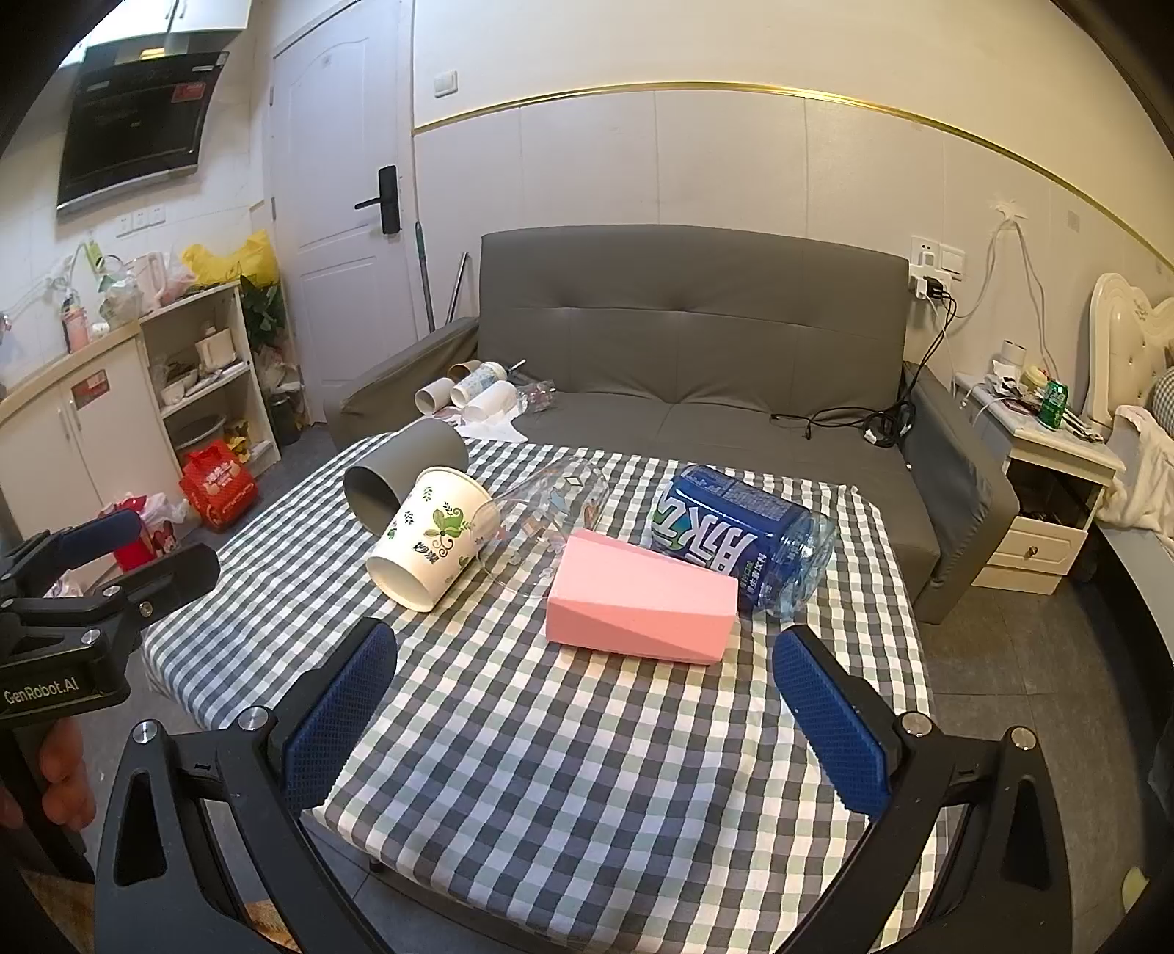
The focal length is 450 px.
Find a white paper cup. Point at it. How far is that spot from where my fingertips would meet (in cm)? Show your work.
Where the fingertips would meet: pixel (590, 617), depth ≈ 12.9 cm
White paper cup: pixel (425, 548), depth ≈ 26.7 cm
Forward = object depth - fingertip depth = 26.7 - 12.9 = 13.8 cm
Right of the fingertips ≈ -10.1 cm
Down from the fingertips ≈ -0.2 cm
Straight-line distance = √(forward² + right² + down²) = √(13.8² + (-10.1)² + (-0.2)²) = 17.1 cm
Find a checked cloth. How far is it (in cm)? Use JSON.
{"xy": [596, 800], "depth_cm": 17.9}
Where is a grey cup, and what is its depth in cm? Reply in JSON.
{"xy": [430, 445], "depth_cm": 36.5}
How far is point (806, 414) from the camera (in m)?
1.03
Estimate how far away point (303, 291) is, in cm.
156.8
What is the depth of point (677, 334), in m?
1.07
